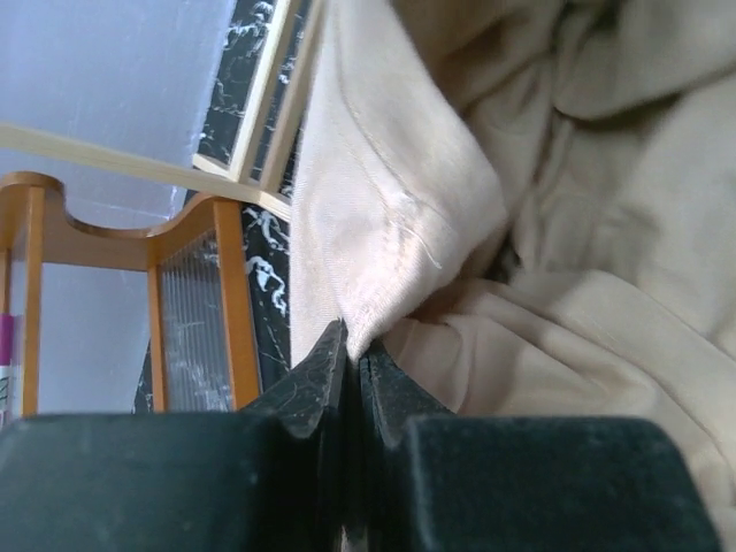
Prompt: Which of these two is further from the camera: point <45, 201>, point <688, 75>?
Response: point <45, 201>

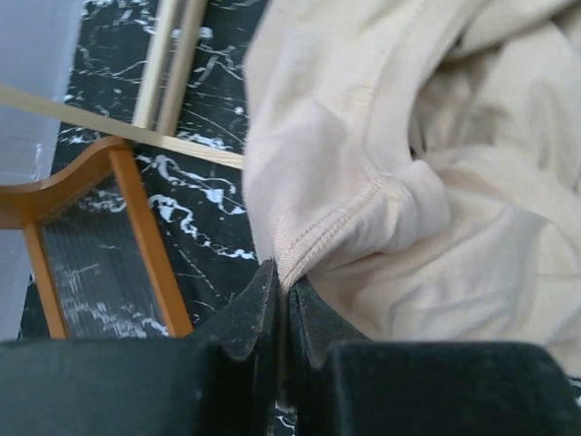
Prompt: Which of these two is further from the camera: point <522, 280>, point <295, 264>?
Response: point <522, 280>

